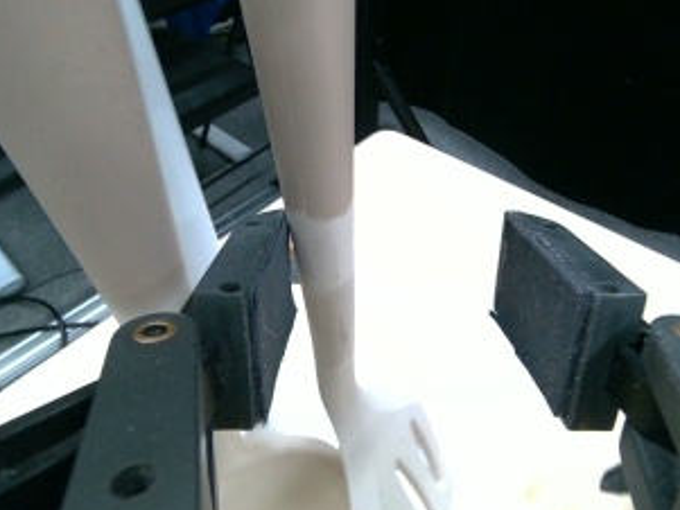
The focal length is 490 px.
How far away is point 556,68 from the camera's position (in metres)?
1.223

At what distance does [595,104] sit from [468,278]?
3.254 ft

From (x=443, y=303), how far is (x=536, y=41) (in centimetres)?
104.5

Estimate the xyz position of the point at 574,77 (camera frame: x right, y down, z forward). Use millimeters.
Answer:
(595, -449, 1205)

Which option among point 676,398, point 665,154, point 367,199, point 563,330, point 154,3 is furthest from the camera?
point 665,154

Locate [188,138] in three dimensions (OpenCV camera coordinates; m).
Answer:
(-0.532, -0.411, 1.753)

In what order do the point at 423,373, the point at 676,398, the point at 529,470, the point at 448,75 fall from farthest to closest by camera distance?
the point at 448,75
the point at 423,373
the point at 529,470
the point at 676,398

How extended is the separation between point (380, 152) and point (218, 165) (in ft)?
3.744

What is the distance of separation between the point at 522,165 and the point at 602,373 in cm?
153.3

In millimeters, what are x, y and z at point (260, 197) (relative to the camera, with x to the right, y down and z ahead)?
(-243, -179, 1536)

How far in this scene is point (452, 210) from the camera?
1.775 feet

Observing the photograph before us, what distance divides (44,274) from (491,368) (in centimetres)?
129.9

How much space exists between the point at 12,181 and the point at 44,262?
0.426m

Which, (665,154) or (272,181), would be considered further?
(272,181)

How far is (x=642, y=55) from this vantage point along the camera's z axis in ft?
3.489

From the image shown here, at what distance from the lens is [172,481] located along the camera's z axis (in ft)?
0.164

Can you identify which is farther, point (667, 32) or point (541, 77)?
point (541, 77)

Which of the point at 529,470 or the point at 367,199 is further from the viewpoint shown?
the point at 367,199

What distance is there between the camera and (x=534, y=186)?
1.487 m

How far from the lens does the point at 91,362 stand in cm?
42.2

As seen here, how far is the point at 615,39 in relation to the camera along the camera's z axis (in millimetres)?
1082

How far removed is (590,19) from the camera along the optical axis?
3.580ft

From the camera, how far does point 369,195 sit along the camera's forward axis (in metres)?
0.562
